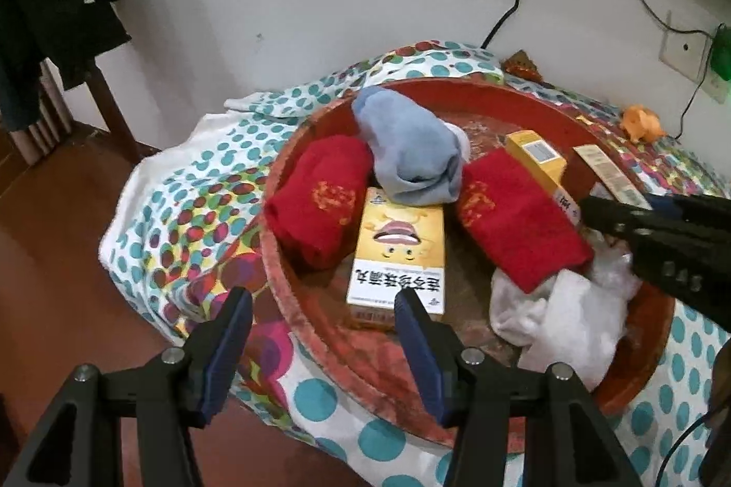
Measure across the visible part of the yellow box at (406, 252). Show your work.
Physical size ≈ 5.2 cm
Opposite edges: (355, 250), (445, 254)
Size in the image = √((445 - 355)² + (254 - 250)²) = 90 px
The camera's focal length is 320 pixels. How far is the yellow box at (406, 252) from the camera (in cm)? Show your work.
Distance = focal length × physical size / size in the image = 320 × 5.2 / 90 = 18.5 cm
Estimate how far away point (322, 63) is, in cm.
58.5
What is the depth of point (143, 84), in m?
0.977
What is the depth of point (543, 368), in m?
0.122
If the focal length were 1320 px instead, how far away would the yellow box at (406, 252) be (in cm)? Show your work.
Distance = focal length × physical size / size in the image = 1320 × 5.2 / 90 = 76.3 cm
